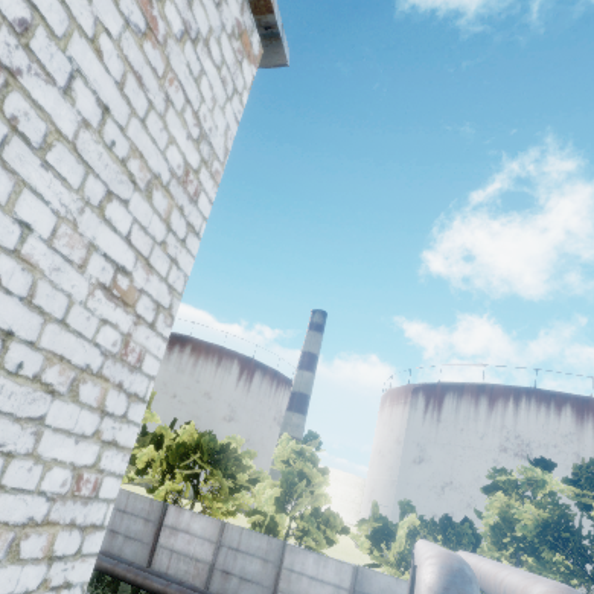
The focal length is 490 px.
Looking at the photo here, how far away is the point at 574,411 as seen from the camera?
253 ft

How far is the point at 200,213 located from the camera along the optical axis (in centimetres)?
565

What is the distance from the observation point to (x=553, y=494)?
26509mm

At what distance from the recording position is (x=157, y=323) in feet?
16.4

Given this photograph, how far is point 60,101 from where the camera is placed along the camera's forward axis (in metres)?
3.43

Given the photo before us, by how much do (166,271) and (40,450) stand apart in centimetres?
221

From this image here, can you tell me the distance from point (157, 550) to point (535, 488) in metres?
18.6

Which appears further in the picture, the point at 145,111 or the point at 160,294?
the point at 160,294

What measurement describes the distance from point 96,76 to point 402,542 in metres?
22.8

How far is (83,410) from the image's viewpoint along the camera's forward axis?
3.99 meters

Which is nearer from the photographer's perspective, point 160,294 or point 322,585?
point 160,294

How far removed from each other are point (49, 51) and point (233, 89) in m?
3.11

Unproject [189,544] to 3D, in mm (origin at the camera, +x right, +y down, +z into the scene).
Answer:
(-4848, 10987, 20593)

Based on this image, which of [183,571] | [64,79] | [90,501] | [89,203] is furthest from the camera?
[183,571]

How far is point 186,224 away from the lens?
5371mm

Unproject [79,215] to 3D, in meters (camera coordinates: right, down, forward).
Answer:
(-1.75, -0.65, 3.73)

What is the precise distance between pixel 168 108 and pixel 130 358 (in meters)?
2.49

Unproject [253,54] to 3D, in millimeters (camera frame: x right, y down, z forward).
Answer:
(-629, -3190, 6588)

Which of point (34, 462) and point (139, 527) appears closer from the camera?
point (34, 462)

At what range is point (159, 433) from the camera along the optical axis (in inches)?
1098

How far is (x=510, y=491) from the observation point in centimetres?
2593

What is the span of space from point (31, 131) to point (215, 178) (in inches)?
113

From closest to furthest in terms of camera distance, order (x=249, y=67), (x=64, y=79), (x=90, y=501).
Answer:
(x=64, y=79), (x=90, y=501), (x=249, y=67)
